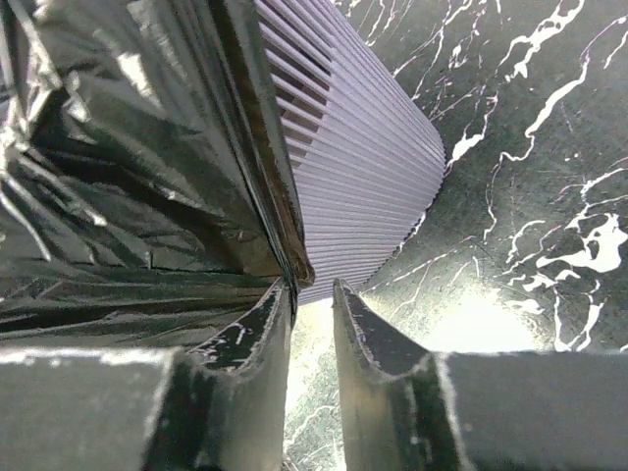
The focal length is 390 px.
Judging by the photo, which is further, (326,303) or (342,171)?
(326,303)

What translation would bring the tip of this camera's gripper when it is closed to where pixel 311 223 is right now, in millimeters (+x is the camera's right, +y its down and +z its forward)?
(-2, -28, 59)

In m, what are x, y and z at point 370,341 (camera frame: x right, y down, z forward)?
(0.012, 0.023, 0.086)

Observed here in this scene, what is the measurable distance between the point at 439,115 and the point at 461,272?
0.451 ft

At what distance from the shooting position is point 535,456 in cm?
2.9

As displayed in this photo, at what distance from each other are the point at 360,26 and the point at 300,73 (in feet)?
0.956

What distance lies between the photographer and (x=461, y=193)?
32.0 cm

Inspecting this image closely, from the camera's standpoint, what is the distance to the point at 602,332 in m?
0.260

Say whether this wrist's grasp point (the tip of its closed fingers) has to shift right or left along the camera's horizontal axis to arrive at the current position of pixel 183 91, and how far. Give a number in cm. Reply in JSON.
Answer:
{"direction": "left", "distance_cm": 3.7}

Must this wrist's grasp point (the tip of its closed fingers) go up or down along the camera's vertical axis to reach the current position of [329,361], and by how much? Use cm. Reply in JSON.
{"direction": "down", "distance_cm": 10.4}

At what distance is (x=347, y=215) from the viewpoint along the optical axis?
0.233 metres

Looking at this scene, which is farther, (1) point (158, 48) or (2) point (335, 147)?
(2) point (335, 147)

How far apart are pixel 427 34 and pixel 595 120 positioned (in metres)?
0.159

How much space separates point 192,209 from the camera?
132 millimetres

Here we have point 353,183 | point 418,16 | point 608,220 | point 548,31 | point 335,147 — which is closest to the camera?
point 335,147

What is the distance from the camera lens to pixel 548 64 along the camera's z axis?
0.288 metres

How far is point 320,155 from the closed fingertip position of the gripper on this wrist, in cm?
6.4

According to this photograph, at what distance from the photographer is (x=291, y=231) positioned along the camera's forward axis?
144 millimetres

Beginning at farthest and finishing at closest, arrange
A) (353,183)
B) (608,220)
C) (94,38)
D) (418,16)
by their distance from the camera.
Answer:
(418,16) > (608,220) > (353,183) > (94,38)

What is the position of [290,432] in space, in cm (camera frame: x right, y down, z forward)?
(-2.9, 20.7, 41.1)

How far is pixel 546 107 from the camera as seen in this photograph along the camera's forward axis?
0.287 m

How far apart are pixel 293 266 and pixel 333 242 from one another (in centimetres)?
9.2

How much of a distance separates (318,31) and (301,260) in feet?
0.295

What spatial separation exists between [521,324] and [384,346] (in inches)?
9.99

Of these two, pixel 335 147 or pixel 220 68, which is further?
pixel 335 147

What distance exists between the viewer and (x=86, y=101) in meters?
0.106

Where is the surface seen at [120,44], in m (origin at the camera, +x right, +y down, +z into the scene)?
(-0.053, -0.052, 0.102)
